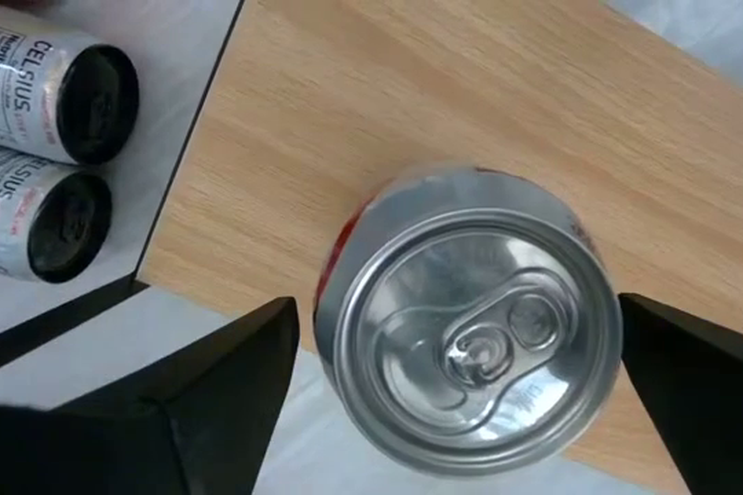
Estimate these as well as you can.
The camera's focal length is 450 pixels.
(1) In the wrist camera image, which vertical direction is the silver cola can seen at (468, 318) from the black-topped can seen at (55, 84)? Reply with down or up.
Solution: down
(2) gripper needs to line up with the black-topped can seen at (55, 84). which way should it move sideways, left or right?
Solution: left
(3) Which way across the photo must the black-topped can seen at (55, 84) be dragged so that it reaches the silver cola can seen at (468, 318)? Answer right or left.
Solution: right
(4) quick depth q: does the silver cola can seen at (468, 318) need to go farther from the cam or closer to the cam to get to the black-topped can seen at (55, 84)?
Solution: farther
